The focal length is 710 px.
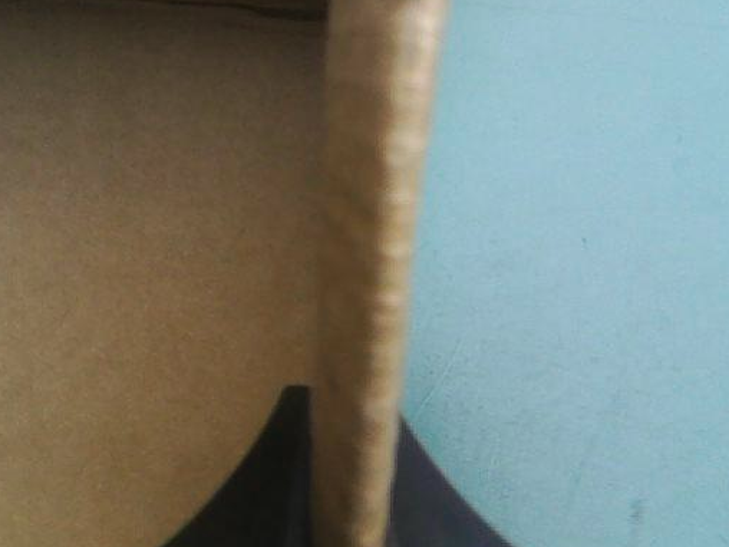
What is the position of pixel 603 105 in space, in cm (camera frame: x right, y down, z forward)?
(14.7, -10.4, 44.7)

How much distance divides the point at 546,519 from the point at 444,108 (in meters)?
0.25

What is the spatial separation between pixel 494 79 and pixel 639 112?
90mm

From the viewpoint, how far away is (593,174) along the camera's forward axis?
43.1 cm

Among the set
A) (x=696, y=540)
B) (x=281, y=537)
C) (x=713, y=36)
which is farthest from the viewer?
(x=713, y=36)

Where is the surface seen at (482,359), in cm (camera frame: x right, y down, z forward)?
(6.5, 4.7, 39.8)

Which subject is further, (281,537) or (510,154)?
(510,154)

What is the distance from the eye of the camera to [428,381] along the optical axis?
396 mm

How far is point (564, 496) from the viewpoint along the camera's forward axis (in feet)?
1.22

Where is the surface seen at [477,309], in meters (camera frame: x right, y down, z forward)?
(0.064, 0.020, 0.408)

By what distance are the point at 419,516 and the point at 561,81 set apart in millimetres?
419

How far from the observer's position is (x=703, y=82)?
44.6cm

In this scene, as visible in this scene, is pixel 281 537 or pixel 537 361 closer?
pixel 281 537

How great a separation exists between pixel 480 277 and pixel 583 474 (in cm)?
11.6

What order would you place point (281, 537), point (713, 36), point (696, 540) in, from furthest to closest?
point (713, 36) > point (696, 540) > point (281, 537)

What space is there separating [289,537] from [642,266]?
1.222 ft

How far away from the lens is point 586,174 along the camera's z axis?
43.1 centimetres

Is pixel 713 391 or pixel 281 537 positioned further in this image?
pixel 713 391

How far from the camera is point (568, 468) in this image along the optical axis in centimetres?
37.5

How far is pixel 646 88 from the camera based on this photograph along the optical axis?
44.8 cm

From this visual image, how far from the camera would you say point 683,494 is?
1.204ft

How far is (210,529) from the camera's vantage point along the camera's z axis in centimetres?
7.8

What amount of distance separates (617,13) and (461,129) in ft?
0.43
